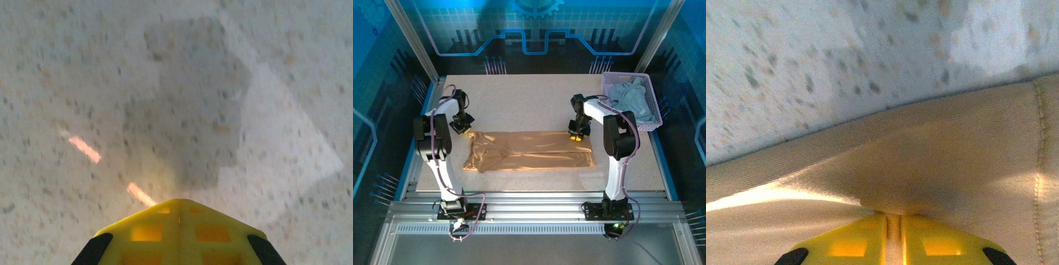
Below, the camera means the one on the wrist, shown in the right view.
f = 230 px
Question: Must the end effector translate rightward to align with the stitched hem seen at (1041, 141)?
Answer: Yes

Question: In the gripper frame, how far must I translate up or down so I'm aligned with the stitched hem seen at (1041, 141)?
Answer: Roughly 41 millimeters up.

